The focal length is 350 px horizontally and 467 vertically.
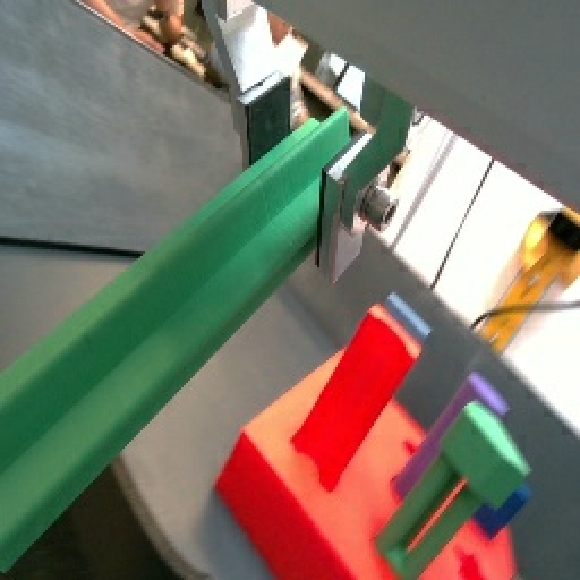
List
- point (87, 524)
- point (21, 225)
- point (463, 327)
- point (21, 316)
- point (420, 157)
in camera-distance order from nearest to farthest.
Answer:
1. point (87, 524)
2. point (21, 316)
3. point (21, 225)
4. point (463, 327)
5. point (420, 157)

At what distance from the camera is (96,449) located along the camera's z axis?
9.3 cm

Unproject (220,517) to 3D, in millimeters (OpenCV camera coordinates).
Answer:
(-46, 125, 256)

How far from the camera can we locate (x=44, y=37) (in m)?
0.35

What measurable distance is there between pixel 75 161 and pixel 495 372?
0.54 m

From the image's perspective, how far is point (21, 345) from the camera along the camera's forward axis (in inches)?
10.03

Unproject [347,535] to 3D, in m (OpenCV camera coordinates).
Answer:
(0.044, 0.126, 0.240)

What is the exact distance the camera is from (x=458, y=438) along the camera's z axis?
0.21 metres

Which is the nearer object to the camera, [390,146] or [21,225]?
[390,146]

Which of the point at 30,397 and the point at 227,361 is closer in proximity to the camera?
the point at 30,397

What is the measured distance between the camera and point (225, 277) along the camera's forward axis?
0.12 metres

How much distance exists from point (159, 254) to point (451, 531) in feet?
0.73

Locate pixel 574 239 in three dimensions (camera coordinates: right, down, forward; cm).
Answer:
(38.0, -5.0, 45.8)

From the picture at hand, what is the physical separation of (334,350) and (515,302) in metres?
0.27

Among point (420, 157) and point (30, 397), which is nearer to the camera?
point (30, 397)

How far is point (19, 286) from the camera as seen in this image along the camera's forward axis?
289 millimetres

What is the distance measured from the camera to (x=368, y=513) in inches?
10.55

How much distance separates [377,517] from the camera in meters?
0.27

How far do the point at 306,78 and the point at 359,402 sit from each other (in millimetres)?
2172

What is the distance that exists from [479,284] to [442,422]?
1.093 ft

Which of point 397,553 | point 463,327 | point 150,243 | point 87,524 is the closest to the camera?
point 87,524

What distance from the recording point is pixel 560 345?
519mm

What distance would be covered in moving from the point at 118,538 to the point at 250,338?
0.918ft
